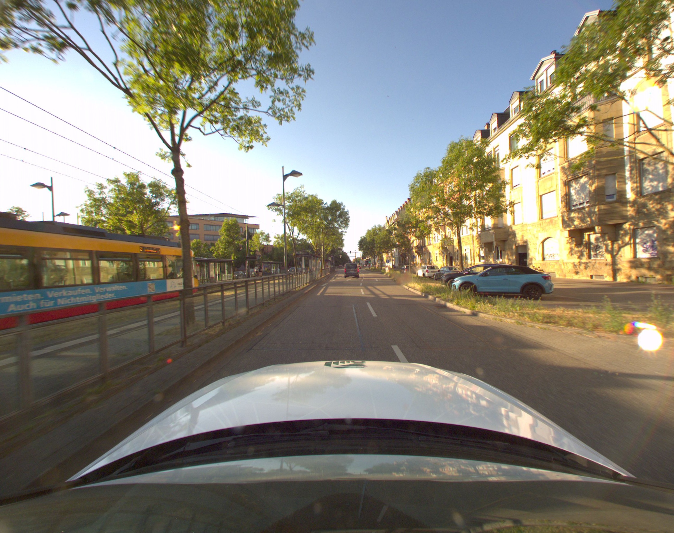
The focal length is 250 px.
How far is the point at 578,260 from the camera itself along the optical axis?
18507 mm

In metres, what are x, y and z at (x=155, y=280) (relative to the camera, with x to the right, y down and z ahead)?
(-9.04, 0.75, 12.24)

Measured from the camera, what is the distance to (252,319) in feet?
21.2

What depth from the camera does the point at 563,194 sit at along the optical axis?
60.0 feet

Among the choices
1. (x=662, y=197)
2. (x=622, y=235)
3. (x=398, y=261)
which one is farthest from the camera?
(x=398, y=261)

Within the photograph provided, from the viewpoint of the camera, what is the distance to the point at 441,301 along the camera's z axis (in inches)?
404

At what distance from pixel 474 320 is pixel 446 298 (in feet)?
10.9

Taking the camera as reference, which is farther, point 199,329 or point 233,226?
point 233,226

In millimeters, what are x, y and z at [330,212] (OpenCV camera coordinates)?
(-1397, -6312, 30906)

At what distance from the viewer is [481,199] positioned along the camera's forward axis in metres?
15.1

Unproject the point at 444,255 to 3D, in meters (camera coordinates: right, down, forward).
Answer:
(17.66, -1.55, 43.42)

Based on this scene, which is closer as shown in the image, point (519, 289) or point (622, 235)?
point (519, 289)

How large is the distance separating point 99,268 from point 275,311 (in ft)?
24.8

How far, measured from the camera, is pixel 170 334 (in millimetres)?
4979

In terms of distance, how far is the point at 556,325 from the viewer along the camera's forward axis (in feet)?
18.9

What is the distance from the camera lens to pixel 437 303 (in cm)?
1014

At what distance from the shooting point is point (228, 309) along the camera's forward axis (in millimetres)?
7824

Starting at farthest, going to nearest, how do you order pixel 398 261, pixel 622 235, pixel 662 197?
pixel 398 261, pixel 622 235, pixel 662 197

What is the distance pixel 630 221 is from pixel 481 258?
16882 mm

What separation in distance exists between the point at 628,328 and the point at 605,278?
16088 mm

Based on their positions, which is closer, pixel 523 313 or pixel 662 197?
pixel 523 313

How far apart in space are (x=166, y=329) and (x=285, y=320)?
2767 millimetres

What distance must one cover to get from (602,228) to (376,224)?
143 feet
